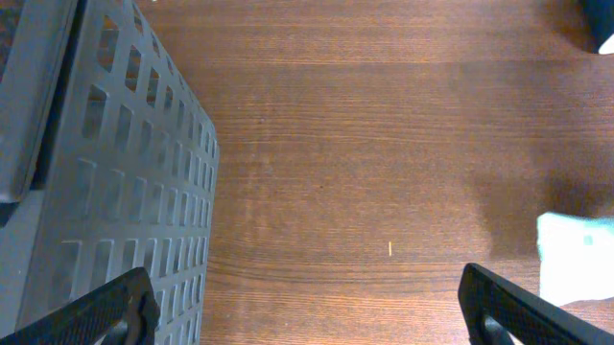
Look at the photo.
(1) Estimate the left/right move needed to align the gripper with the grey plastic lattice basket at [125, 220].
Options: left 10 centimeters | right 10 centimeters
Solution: left 10 centimeters
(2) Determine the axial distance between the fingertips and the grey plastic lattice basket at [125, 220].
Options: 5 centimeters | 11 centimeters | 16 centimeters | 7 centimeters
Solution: 7 centimeters
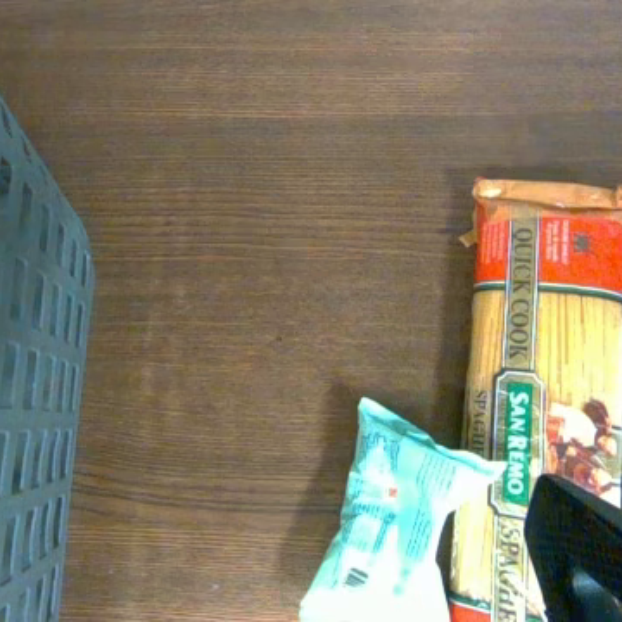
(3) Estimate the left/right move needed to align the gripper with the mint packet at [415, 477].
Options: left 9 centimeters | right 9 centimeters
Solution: right 9 centimeters
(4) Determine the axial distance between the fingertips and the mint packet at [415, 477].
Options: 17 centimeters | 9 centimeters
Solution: 17 centimeters
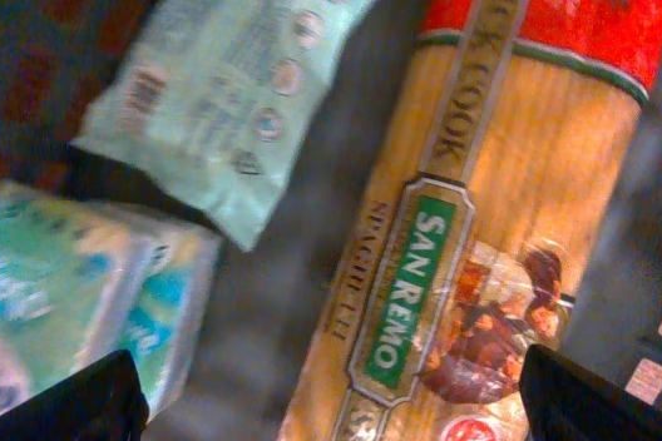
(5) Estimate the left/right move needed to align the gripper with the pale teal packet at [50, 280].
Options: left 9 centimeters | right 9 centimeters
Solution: left 9 centimeters
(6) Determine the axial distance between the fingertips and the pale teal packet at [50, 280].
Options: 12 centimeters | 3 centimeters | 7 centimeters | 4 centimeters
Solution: 4 centimeters
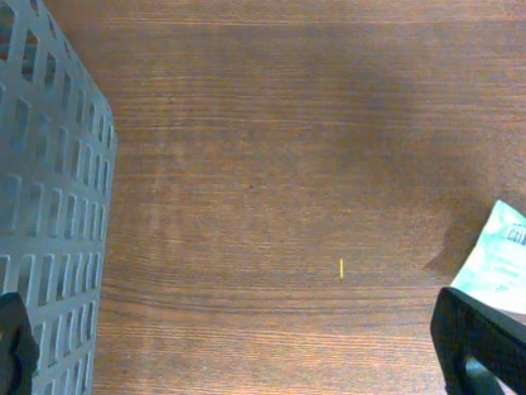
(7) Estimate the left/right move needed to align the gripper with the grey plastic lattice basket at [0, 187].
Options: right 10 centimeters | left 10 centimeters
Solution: left 10 centimeters
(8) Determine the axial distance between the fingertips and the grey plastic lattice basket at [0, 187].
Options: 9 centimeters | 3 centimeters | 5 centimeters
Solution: 9 centimeters
